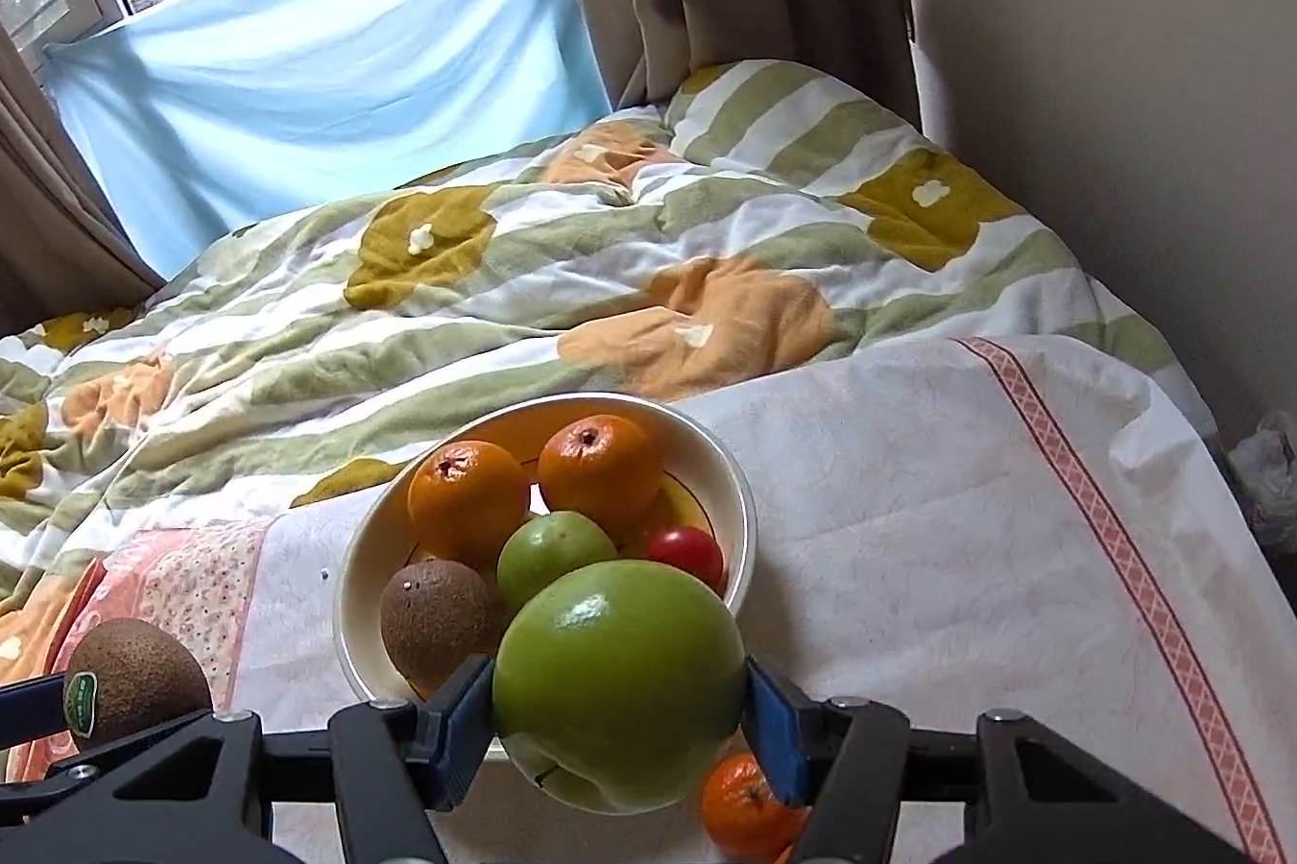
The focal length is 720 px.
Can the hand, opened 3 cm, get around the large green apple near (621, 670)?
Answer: No.
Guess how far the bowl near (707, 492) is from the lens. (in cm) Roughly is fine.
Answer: About 34 cm.
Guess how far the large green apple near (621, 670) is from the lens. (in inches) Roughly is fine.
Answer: About 5 in.
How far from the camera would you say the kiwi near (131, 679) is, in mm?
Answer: About 147 mm.
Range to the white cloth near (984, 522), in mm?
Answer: About 303 mm.
